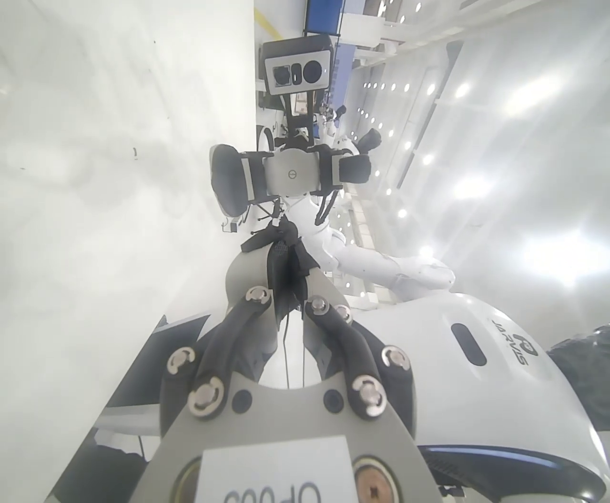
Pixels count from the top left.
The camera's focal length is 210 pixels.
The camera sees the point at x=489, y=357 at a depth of 31.7 cm.
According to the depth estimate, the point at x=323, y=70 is 20.1 cm from the camera.
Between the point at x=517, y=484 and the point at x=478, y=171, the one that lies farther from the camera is the point at x=478, y=171.
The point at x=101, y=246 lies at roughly 20.1 cm from the camera.
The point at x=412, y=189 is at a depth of 563.9 cm.
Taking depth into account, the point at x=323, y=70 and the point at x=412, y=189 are 643.4 cm apart.
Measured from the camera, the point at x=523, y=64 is 362.9 cm away.
